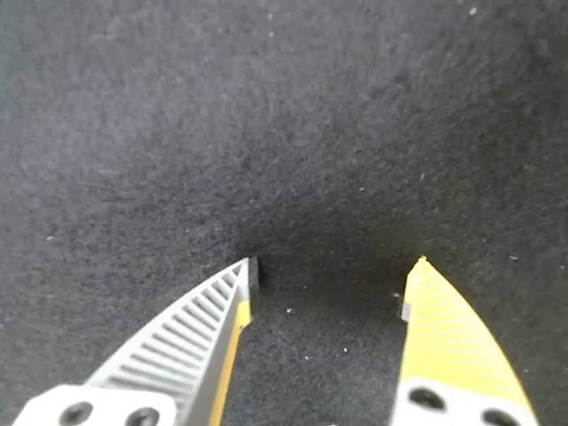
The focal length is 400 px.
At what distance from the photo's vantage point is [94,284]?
0.315 feet

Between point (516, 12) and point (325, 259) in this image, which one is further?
point (325, 259)

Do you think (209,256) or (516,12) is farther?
(209,256)

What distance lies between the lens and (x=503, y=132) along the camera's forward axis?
77 millimetres

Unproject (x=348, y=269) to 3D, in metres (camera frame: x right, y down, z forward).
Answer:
(0.015, 0.013, 0.093)

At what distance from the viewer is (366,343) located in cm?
10.4

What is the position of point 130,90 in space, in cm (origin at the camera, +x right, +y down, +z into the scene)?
(-2.9, -2.3, 7.5)

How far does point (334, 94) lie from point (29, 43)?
0.056 metres

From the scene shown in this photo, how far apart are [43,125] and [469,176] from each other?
0.085 metres

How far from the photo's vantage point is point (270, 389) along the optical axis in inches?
4.44

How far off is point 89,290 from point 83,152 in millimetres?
35

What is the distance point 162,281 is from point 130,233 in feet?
0.047

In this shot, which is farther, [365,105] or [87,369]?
[87,369]

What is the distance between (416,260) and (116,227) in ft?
0.222

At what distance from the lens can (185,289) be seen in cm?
9.6

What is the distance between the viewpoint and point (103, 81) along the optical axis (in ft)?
0.245

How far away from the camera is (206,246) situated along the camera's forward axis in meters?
0.091

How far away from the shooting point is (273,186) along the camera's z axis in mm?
83

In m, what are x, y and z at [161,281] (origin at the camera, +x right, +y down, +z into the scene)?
(-0.029, 0.016, 0.095)

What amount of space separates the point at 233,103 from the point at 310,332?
0.060 meters

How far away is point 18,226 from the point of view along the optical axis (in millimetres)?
90
